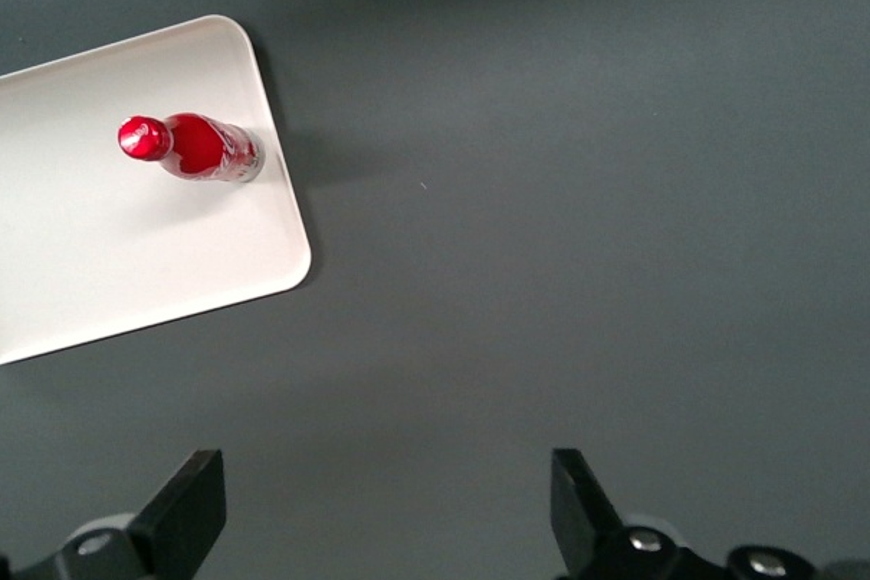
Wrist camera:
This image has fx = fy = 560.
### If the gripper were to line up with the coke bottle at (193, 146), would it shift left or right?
Left.

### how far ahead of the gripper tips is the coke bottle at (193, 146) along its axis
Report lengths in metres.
About 0.263 metres.

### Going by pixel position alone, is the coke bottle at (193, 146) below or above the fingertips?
Above.

